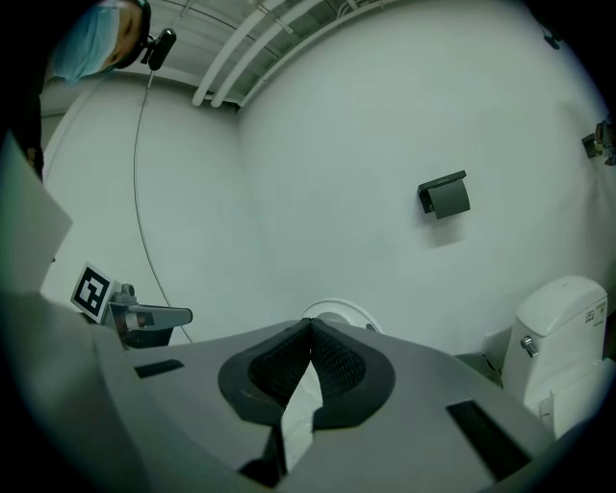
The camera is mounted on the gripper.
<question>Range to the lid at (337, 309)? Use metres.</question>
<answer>The range from the camera to the lid at (337, 309) is 0.433m.</answer>
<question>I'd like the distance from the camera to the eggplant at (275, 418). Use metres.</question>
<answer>I can't tell, because I don't see any eggplant.</answer>
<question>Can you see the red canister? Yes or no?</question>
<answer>No</answer>
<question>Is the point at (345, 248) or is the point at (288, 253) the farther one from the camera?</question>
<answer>Comparing how far the point at (345, 248) and the point at (288, 253) are from the camera, the farther is the point at (288, 253).</answer>
